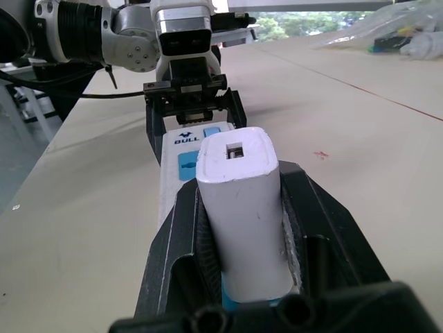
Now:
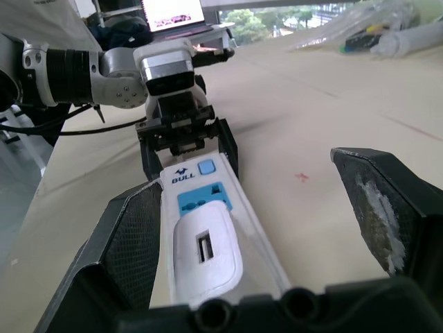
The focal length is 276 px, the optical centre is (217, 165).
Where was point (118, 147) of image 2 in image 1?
[130, 118]
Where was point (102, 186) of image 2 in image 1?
[109, 151]
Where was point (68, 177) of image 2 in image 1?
[77, 141]
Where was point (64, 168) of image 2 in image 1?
[74, 133]
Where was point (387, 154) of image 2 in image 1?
on the gripper
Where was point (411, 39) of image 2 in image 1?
out of view
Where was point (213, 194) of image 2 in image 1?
hidden
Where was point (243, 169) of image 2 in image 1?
hidden
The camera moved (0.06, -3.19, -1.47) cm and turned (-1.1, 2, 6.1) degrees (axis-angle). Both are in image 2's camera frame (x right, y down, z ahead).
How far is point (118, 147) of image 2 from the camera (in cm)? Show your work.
Same point in image 1: (130, 118)
Lens distortion: small
Without the rotation = (130, 118) rotated by (1.1, -2, -6.1) degrees = (114, 122)
Shift in y = 122 - 147 = -25 px
Pixels from centre = 122 - 165 = -43 px
Depth = (focal length * move down - pixels from centre * move ahead) / shift = (276 * (-3.19) - (-43) * (-1.47)) / (-25) = (-880.44 - 63.21) / (-25) = -943.65 / (-25) = 37.7 cm
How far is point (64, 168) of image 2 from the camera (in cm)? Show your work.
Same point in image 1: (74, 133)
Lens distortion: small
Without the rotation = (74, 133) rotated by (1.1, -2, -6.1) degrees = (58, 143)
Shift in y = 143 - 168 = -25 px
Pixels from centre = 143 - 165 = -22 px
Depth = (focal length * move down - pixels from centre * move ahead) / shift = (276 * (-3.19) - (-22) * (-1.47)) / (-25) = (-880.44 - 32.34) / (-25) = -912.78 / (-25) = 36.5 cm
